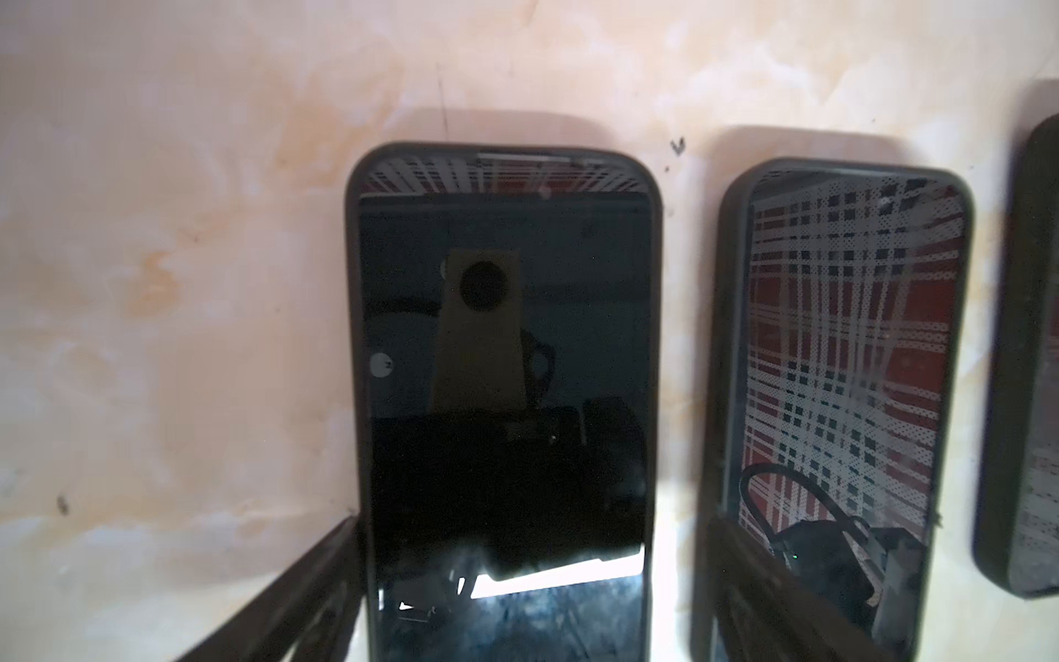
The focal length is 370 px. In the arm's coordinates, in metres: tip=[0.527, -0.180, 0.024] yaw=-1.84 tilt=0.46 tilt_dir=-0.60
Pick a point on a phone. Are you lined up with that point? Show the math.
Phone: at (516, 566)
Spot straight below the gripper: (532, 541)
Gap right in the image ≈ -0.004 m
Gap up in the image ≈ -0.006 m
Image right, in the arm's axes = (cos(yaw), sin(yaw)) = (cos(-1.84), sin(-1.84)) = (-0.266, -0.964)
Image up, in the arm's axes = (-sin(yaw), cos(yaw)) = (0.964, -0.266)
Move = gap right × image right + gap up × image up = -0.004 × (-0.266, -0.964) + (-0.006) × (0.964, -0.266) = (-0.005, 0.005) m
New position = tip + move = (0.527, -0.180) + (-0.005, 0.005) = (0.522, -0.175) m
Length of the move = √((-0.005)² + 0.005²) = 0.007 m
Lined up (within 0.02 m)? 0.007 < 0.02, so yes
